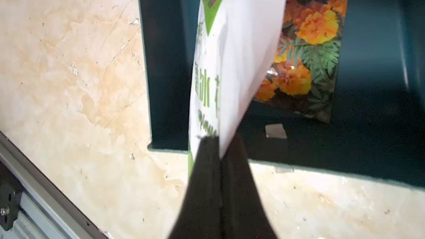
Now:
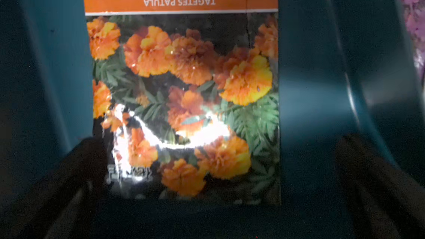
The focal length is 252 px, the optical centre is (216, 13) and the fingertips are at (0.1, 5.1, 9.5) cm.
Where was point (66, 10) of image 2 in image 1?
out of view
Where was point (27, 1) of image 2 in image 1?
out of view
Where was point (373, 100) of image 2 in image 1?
[421, 57]
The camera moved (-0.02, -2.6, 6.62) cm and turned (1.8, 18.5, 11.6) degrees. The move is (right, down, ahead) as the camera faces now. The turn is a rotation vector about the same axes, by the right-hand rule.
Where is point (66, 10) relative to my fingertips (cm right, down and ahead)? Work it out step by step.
In image 1: out of view, so can't triangulate
Depth by eye ≈ 15.5 cm
Right of the camera = (x - centre x) * depth / focal length = (66 - 216) * 15.5 / 252 = -9.2 cm
Down from the camera = (y - centre y) * depth / focal length = (10 - 13) * 15.5 / 252 = -0.2 cm
Offset = (right, down, depth) - fingertips = (-9.2, -0.2, 15.5) - (0.1, 5.1, 9.5) = (-9.3, -5.3, 6.0) cm
Between the fingers? no
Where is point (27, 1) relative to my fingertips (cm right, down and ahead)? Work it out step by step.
In image 1: out of view, so can't triangulate
Depth by eye ≈ 15.7 cm
Right of the camera = (x - centre x) * depth / focal length = (27 - 216) * 15.7 / 252 = -11.8 cm
Down from the camera = (y - centre y) * depth / focal length = (1 - 13) * 15.7 / 252 = -0.7 cm
Offset = (right, down, depth) - fingertips = (-11.8, -0.7, 15.7) - (0.1, 5.1, 9.5) = (-11.9, -5.8, 6.2) cm
Between the fingers? no
